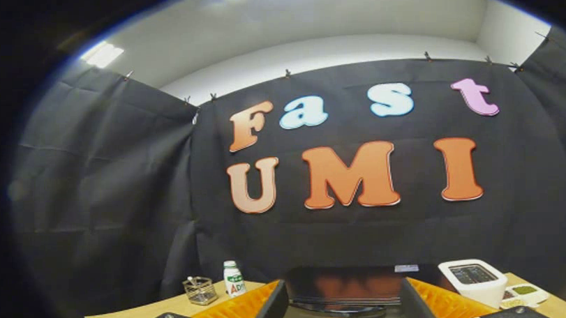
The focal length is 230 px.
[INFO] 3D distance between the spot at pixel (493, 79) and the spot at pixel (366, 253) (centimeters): 109
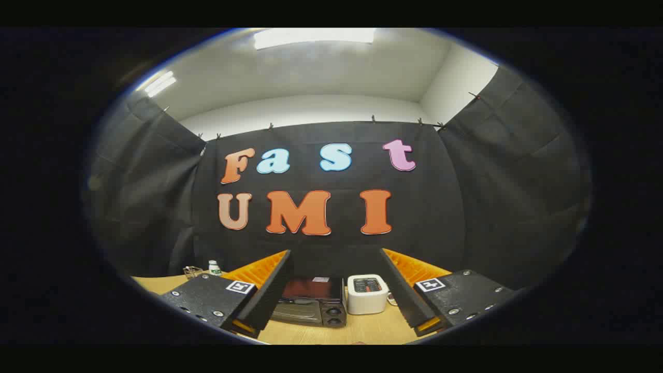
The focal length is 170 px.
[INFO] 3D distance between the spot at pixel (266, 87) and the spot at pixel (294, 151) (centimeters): 167
